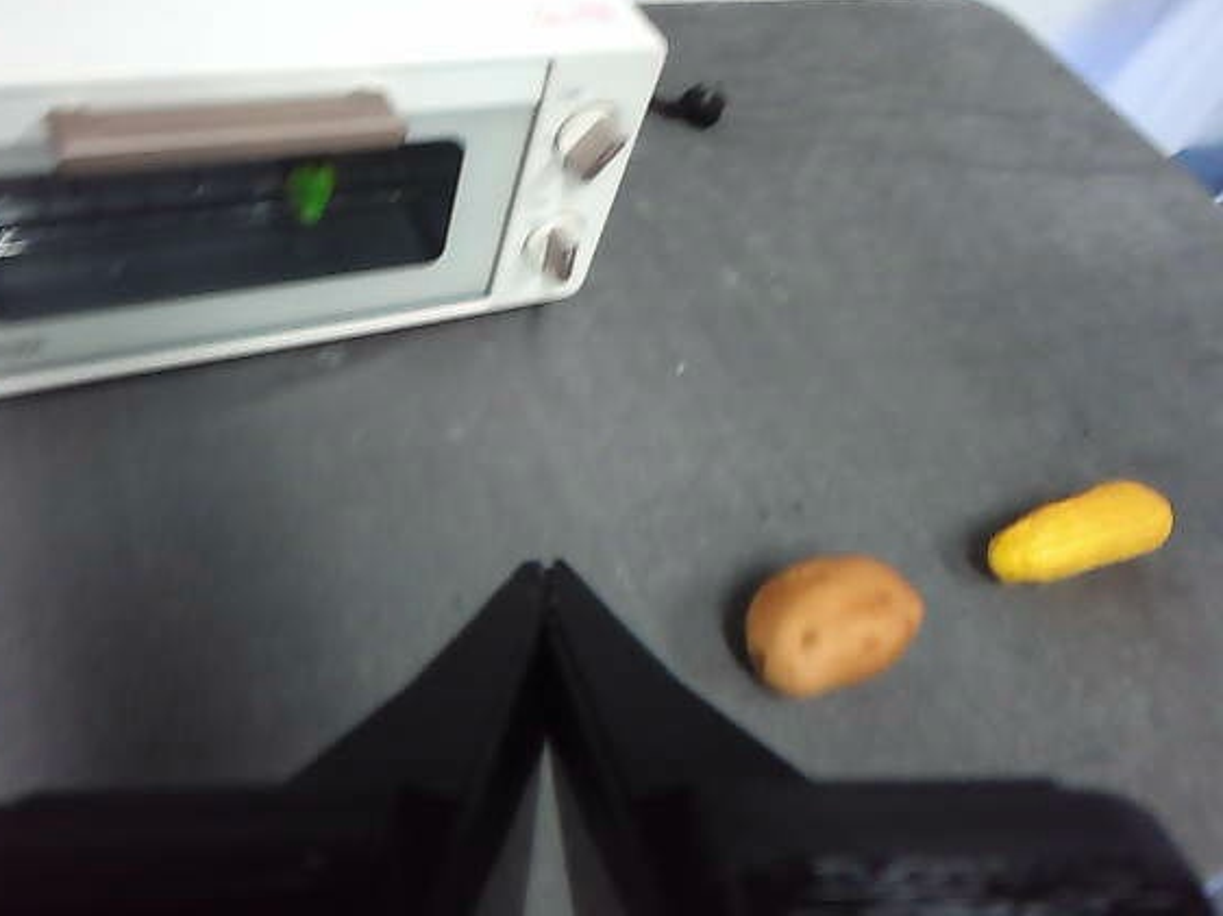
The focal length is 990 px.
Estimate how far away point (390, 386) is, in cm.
57.0
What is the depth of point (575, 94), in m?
0.475
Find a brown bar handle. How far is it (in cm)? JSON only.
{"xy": [94, 142], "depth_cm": 36.3}
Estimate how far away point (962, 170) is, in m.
0.859
